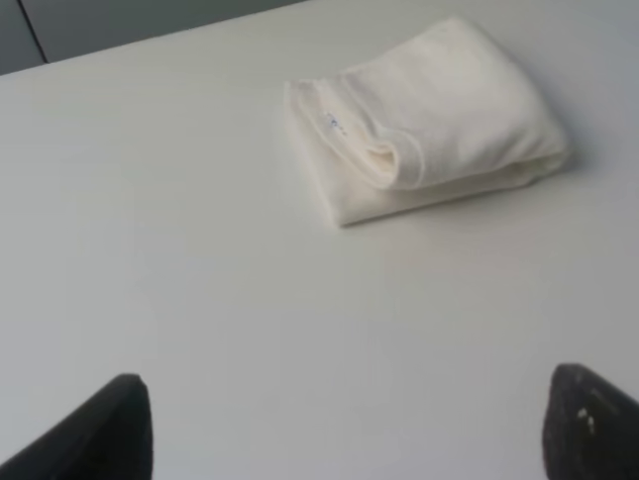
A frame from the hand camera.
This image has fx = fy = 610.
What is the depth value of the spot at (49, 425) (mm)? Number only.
383
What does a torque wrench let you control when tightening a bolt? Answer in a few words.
How much torque is applied
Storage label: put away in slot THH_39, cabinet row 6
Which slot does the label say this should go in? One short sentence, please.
It should go in slot THH_39.
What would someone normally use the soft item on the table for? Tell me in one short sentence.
It is normally used for drying or wiping things.
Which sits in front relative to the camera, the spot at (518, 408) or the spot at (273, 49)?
spot at (518, 408)
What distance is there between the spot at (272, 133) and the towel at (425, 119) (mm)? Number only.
136
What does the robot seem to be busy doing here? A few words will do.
Folding a towel
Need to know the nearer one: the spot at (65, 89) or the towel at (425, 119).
towel at (425, 119)
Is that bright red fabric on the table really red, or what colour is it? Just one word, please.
White
